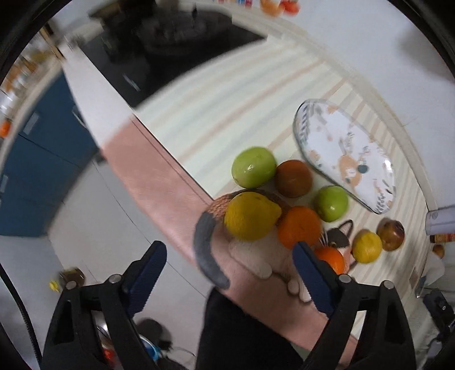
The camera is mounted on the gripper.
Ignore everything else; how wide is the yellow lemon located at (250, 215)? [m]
Best guess: 0.065 m.
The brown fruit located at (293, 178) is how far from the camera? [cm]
I'd estimate 22.2 cm.
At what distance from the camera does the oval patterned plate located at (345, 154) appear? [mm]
Looks like 280 mm.
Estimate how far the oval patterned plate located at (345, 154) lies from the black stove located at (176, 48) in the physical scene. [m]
Around 0.454 m, point to point.
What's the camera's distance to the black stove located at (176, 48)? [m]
0.305 m, roughly.
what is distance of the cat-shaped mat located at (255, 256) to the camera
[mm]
Around 248 mm.
